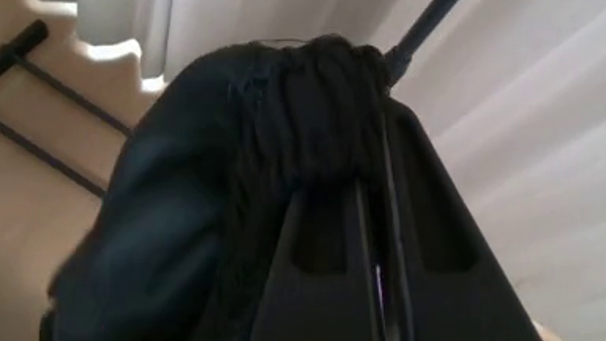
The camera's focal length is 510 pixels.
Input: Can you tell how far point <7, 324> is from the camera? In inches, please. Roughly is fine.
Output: 42 in
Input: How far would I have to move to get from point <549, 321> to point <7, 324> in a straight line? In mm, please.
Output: 1340 mm
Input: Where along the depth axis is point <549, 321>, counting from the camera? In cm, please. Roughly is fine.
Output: 143 cm
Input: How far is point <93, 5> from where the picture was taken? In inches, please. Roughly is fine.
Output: 48 in
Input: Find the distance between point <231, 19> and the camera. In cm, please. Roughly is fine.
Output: 110 cm
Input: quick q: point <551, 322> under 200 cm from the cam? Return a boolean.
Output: true
